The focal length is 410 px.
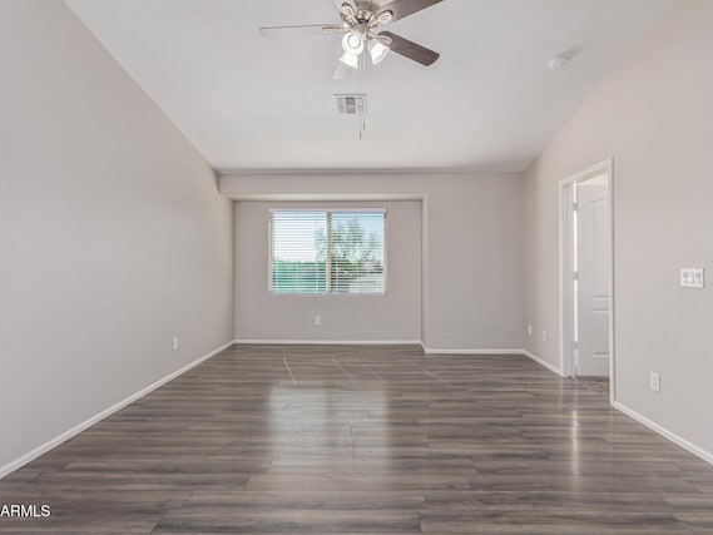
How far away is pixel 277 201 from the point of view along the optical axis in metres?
6.28

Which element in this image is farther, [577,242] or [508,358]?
[508,358]

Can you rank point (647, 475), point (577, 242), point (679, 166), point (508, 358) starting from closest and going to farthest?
1. point (647, 475)
2. point (679, 166)
3. point (577, 242)
4. point (508, 358)

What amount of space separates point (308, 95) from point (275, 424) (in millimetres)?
2861

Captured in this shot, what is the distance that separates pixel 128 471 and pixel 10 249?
1.43 meters

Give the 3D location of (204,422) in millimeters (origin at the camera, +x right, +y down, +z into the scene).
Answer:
(-1136, 1165, 3089)

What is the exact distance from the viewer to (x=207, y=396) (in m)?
3.75

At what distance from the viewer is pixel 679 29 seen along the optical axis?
8.84 ft

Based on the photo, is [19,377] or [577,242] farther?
[577,242]

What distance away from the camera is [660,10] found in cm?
281

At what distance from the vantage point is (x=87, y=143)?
118 inches

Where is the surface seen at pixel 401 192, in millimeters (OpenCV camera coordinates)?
(625, -1038, 5640)

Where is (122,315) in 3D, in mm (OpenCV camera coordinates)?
(-1948, 395, 3437)

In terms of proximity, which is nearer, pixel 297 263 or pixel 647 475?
pixel 647 475

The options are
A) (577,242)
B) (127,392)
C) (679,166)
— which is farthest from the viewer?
(577,242)

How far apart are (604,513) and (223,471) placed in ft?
6.45

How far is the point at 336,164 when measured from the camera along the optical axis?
17.5ft

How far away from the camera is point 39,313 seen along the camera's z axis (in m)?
2.57

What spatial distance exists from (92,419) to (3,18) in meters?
2.61

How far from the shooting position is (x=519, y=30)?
3.01 m

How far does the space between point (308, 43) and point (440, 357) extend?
394 cm

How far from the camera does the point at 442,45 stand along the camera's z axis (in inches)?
125

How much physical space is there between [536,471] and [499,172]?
166 inches
